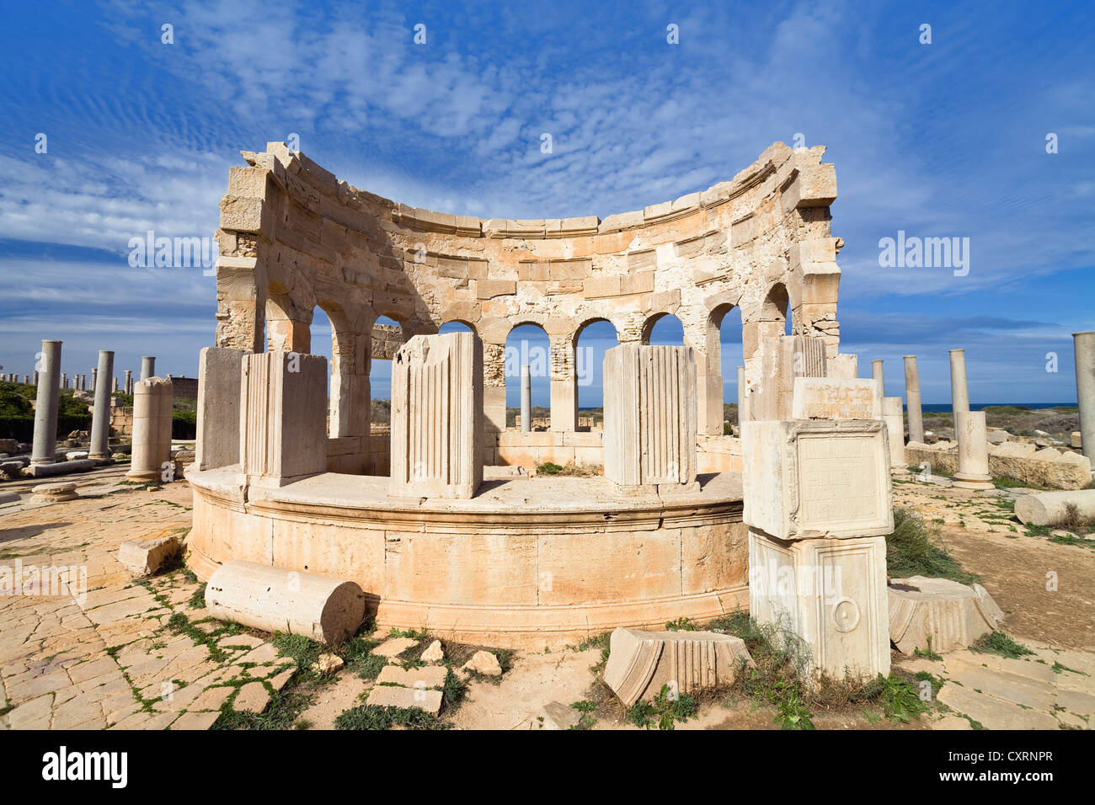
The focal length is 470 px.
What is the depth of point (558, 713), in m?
3.150
